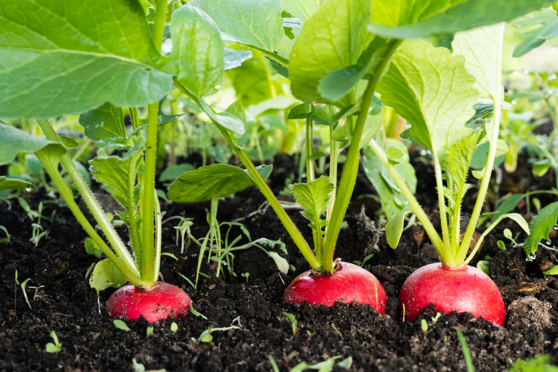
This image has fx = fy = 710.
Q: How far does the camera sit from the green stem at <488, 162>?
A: about 22.0 cm
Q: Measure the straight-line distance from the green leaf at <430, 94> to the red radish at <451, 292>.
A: about 6.0 cm
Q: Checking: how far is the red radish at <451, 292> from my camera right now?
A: about 21.4 cm
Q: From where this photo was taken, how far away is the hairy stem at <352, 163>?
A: about 20.4 cm
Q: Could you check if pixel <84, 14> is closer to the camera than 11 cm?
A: no
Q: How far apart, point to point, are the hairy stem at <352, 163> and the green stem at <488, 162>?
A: about 4.7 cm
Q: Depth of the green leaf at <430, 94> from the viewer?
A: about 21.1 cm
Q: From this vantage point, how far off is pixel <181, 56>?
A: about 19.6 cm
